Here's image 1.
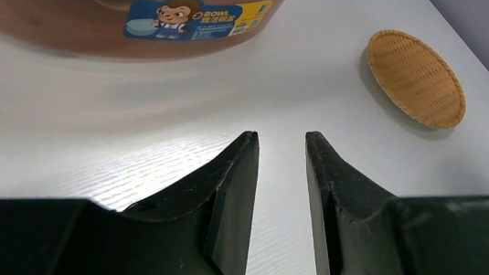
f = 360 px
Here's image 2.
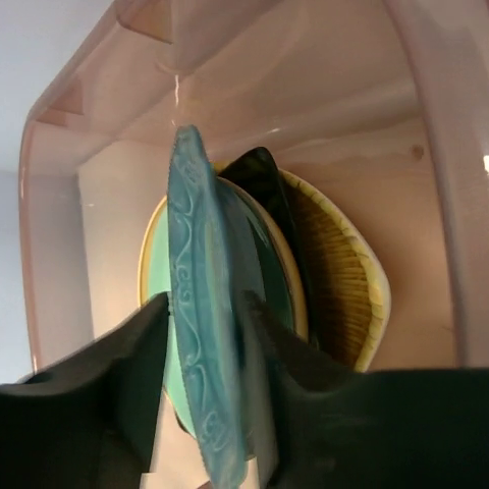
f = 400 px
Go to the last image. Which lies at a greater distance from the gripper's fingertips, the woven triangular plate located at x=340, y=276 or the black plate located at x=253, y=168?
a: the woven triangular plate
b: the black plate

b

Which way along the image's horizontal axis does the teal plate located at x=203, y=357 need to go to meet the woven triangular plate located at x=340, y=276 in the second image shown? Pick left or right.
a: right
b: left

a

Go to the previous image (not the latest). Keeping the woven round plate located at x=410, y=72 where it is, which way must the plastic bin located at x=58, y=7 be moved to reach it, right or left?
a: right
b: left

a

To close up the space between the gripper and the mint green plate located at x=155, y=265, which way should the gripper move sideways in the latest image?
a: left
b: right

a

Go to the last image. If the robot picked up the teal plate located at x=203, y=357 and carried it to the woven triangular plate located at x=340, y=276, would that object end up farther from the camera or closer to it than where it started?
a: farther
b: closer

a

